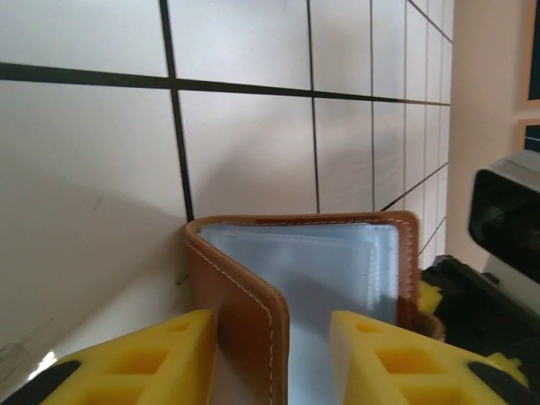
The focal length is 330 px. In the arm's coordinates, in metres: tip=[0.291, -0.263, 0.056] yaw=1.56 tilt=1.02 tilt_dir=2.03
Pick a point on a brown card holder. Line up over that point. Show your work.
Brown card holder: pixel (251, 311)
Spot straight below the gripper: (167, 294)
Error right in the image ≈ -0.015 m (measured parallel to the ground, though from here the point appears right of the landing spot)
Error up in the image ≈ 0.010 m (measured parallel to the ground, though from here the point appears below the landing spot)
Image right, in the arm's axes = (cos(yaw), sin(yaw)) = (cos(1.56), sin(1.56)) = (0.011, 1.000)
Image up, in the arm's axes = (-sin(yaw), cos(yaw)) = (-1.000, 0.011)
Move = error right × image right + error up × image up = -0.015 × (0.011, 1.000) + 0.010 × (-1.000, 0.011) = (-0.010, -0.015) m
Target = tip + move = (0.291, -0.263) + (-0.010, -0.015) = (0.281, -0.278) m
Distance to move = √((-0.010)² + (-0.015)²) = 0.018 m
Lined up already (within 0.02 m)? 0.018 < 0.02, so yes
